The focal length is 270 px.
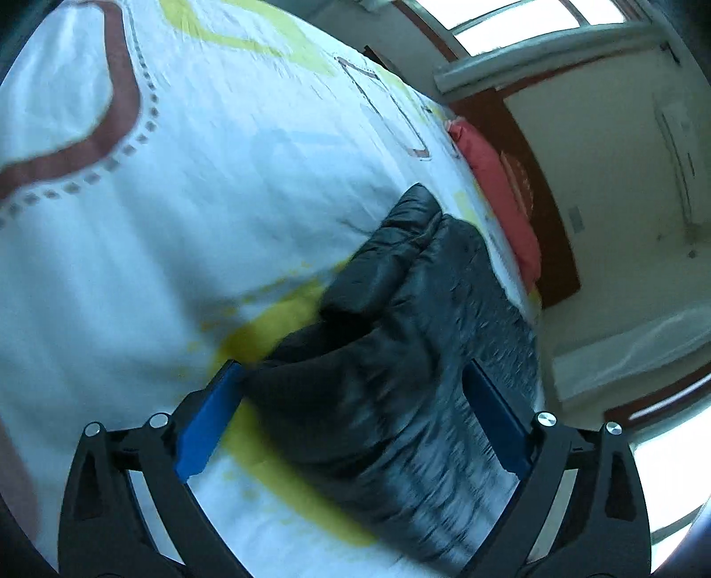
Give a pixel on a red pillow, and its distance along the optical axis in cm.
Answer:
[502,196], 113.0 cm

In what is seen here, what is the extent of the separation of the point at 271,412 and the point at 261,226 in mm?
94

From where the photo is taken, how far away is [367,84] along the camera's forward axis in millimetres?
411

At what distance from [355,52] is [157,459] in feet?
2.401

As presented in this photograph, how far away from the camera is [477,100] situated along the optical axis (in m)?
1.313

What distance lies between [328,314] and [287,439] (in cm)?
6.7

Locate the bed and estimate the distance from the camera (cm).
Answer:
(178, 200), 10.6 cm

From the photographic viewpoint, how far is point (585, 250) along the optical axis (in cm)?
143.1

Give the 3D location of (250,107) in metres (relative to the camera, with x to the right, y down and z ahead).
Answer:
(-0.075, -0.133, 0.160)

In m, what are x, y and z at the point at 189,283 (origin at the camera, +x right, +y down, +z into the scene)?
(-0.070, -0.002, 0.102)

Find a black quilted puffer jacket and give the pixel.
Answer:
(400,356)

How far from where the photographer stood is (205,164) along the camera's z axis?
12.2 cm

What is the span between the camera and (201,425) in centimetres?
6.9

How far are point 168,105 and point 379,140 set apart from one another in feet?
0.890

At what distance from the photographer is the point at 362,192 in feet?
0.778

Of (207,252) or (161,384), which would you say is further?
(207,252)

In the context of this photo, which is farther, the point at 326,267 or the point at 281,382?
the point at 326,267

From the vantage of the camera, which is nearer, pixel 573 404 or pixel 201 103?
pixel 201 103

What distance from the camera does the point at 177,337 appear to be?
92mm

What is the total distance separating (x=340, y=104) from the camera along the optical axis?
0.274 m
